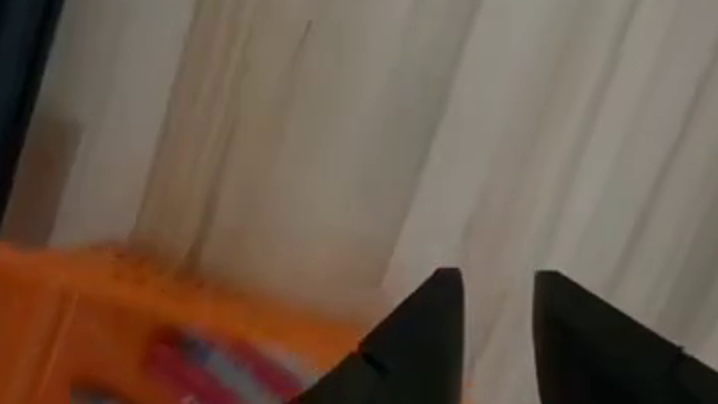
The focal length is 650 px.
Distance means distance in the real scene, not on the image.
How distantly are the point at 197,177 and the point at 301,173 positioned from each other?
0.036 meters

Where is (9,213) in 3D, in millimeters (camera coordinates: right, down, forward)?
(-117, 4, 237)

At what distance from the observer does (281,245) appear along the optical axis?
0.796 feet

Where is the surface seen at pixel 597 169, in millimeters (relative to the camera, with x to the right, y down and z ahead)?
(92, -13, 240)

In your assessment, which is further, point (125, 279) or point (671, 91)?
point (671, 91)

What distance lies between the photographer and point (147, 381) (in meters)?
0.249

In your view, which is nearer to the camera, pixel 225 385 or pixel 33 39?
pixel 33 39

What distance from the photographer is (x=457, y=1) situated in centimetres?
22.7

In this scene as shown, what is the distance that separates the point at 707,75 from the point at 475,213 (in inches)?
4.14

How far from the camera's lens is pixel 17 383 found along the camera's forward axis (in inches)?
9.39

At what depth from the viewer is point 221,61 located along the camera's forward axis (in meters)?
0.229

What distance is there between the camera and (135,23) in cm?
22.6

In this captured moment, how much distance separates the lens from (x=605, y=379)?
0.070 m

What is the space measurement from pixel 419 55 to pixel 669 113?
3.92 inches

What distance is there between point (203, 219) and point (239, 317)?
0.132ft

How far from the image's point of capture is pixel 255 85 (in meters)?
0.231

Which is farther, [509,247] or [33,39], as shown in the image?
[509,247]

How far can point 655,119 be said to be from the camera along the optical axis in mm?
237

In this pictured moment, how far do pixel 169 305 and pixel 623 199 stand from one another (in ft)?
0.549

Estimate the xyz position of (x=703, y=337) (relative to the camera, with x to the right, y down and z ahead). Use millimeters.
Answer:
(144, 57, 255)

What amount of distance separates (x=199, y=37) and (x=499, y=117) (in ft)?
0.355
